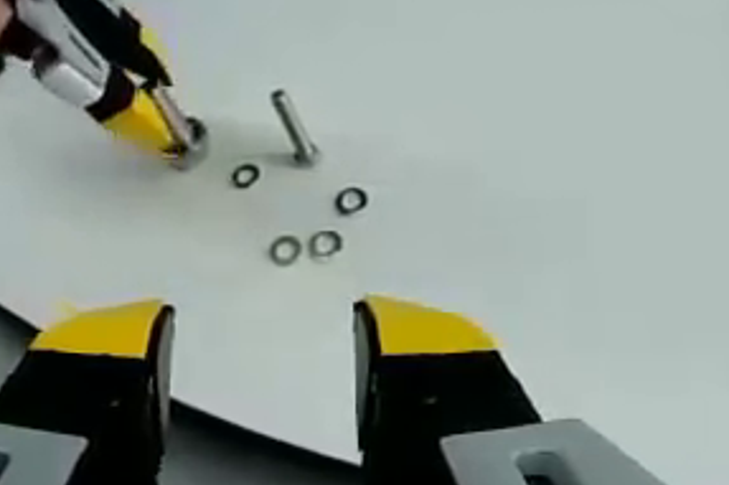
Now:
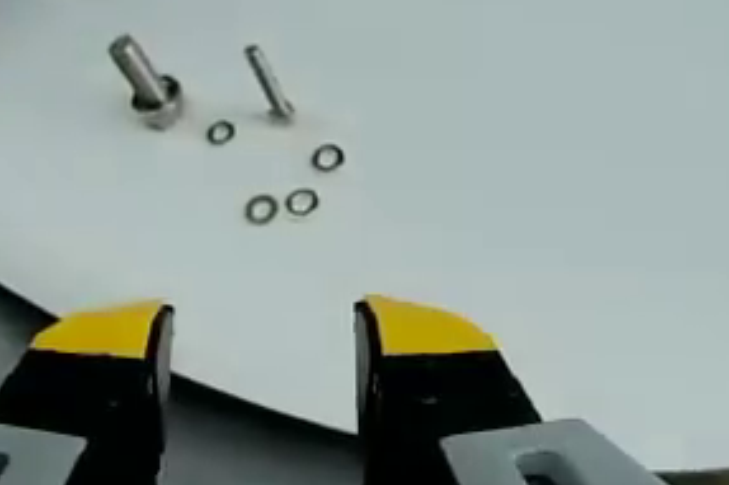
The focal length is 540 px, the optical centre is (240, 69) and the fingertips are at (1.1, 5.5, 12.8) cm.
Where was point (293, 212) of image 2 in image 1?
[317, 253]
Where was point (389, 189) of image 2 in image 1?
[411, 227]
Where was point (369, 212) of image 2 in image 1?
[392, 251]
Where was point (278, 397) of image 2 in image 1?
[290, 431]
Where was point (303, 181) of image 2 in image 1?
[327, 223]
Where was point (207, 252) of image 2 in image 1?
[229, 293]
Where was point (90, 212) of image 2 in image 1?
[113, 251]
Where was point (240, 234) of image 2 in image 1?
[262, 275]
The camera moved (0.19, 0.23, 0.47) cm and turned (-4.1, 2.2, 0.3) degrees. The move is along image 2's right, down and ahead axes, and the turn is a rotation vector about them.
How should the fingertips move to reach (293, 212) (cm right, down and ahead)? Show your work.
Same point in image 1: (317, 253)
Lens distortion: small
Without the rotation = (317, 253) rotated by (4.1, -2.2, -0.3) degrees = (295, 210)
Parallax in x = 295 - 293 = 2 px, too small to triangulate
Depth by eye ≈ 28.6 cm
Right of the camera ≈ 2.9 cm
Down from the camera ≈ 7.8 cm
Offset = (right, down, depth) - fingertips = (2.9, 7.8, 28.6) - (1.1, 5.5, 12.8) = (1.8, 2.3, 15.8) cm
Between the fingers? no
